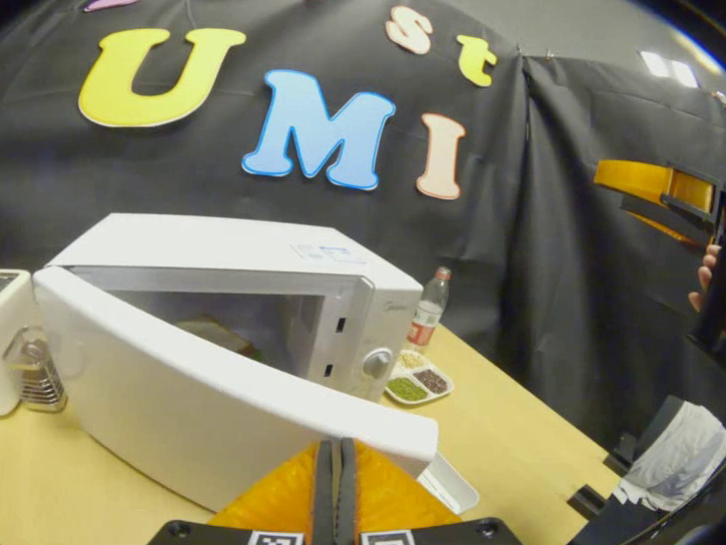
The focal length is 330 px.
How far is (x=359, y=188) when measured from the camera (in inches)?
32.07

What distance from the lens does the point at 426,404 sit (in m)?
0.555

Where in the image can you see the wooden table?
(23, 495)

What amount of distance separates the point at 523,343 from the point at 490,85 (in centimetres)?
106.0

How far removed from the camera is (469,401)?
592mm

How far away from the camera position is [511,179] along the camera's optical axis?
1024 millimetres

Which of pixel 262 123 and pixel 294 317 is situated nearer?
pixel 294 317

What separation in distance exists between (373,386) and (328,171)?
1.884 ft

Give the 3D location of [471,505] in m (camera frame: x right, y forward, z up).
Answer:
(0.150, 0.287, -0.328)

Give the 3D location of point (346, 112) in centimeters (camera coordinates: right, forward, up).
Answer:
(-3.0, 71.9, 46.1)

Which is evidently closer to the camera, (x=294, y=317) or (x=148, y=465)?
(x=148, y=465)

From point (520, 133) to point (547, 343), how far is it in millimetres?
858

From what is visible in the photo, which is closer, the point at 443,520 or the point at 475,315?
the point at 443,520

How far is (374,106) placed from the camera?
2.448 feet

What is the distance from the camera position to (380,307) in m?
0.387

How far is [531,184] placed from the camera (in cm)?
98.8

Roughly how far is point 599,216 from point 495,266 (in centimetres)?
43.9

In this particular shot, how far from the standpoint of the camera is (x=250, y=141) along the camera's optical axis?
2.060ft

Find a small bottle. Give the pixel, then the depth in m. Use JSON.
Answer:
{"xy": [429, 307], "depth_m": 0.678}
